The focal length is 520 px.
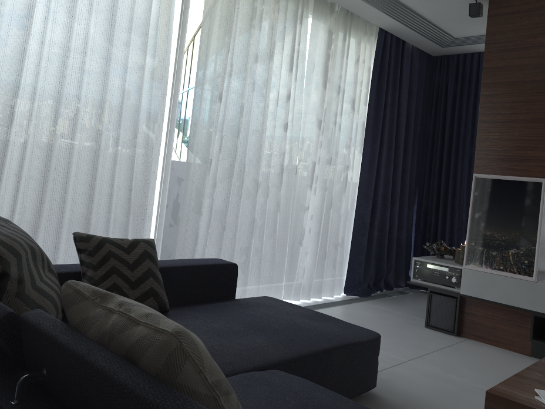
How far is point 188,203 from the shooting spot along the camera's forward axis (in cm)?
351

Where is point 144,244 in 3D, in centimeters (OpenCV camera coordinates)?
(-61, 19, 251)

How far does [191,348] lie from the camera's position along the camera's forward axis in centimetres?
101

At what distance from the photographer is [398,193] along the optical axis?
210 inches

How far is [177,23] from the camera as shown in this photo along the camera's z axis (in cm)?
341

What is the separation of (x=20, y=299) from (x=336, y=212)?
10.9 ft

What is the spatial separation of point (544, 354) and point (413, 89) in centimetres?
289

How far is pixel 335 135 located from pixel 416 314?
5.49ft

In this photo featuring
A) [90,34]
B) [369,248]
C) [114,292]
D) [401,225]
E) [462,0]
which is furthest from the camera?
[401,225]

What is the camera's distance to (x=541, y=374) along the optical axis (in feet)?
7.02

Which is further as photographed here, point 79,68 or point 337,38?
point 337,38

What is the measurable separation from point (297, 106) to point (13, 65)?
219 cm

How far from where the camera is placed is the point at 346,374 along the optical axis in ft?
7.96

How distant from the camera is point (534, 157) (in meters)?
3.61

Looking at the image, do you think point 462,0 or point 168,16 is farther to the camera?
point 462,0

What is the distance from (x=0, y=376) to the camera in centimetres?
132

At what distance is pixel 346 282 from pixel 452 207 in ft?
4.86

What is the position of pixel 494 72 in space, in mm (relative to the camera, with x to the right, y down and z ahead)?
(1659, -982, 3797)

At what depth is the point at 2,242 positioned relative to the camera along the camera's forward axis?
170cm

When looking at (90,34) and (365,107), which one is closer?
(90,34)

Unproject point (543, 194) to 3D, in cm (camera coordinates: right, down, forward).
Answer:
(185, -7, 355)

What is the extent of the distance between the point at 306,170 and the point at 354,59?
1170 millimetres

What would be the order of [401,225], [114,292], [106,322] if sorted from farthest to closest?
[401,225] → [114,292] → [106,322]
